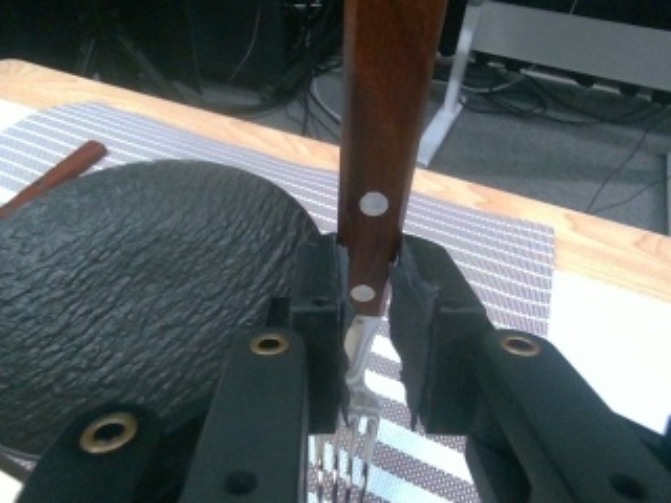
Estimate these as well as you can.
I want to know how far pixel (x=135, y=42) is from the camera.
1: 139 centimetres
2: 64 centimetres
3: 14 centimetres
4: 30 centimetres
-> 1
Nearer to camera: pixel (x=32, y=120), or pixel (x=458, y=168)?
1: pixel (x=32, y=120)
2: pixel (x=458, y=168)
-> 1
Pixel (x=154, y=66): more than 300 centimetres from the lens or not?
1: Yes
2: No
-> 2
What's the camera depth reading for pixel (x=95, y=294)?
1: 26 centimetres
2: 18 centimetres
-> 1
